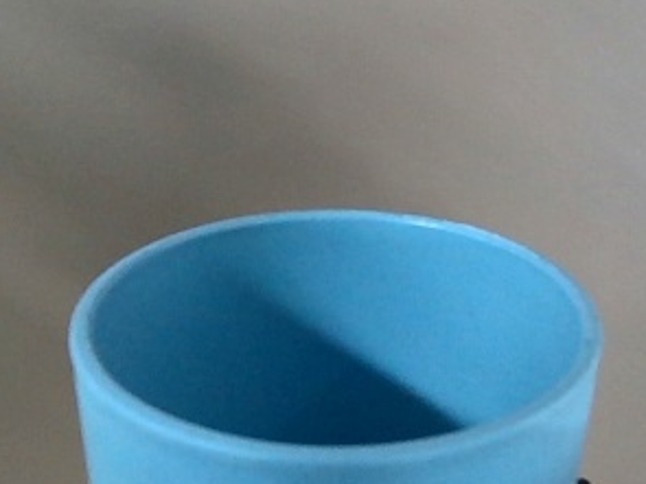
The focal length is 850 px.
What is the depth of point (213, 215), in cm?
35.7
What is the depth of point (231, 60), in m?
0.345
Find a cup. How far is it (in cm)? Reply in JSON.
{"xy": [333, 404], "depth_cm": 16.5}
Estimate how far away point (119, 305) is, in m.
0.133
